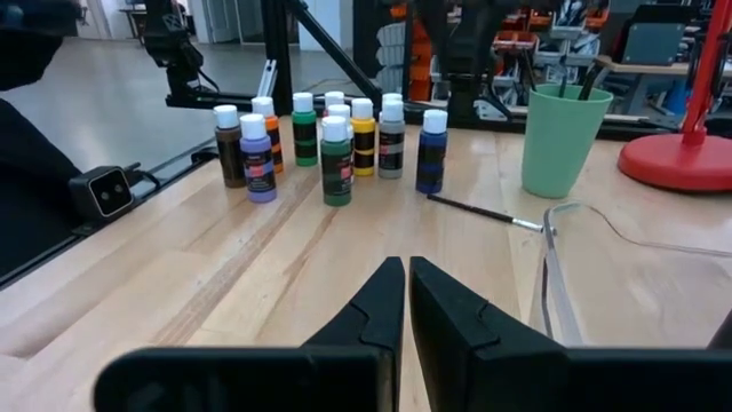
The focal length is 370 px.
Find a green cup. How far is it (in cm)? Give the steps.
Position in the image: (561, 142)
Opposite edges: (558, 198), (573, 84)
Apparent size = sqrt((573 - 558)**2 + (198 - 84)**2) = 115 px
Real size ~ 13.8 cm
Distance = focal length * real size / apparent size = 370 * 13.8 / 115 = 44.4 cm
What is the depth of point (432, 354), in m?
0.08
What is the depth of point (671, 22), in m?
1.69
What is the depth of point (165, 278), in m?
0.33
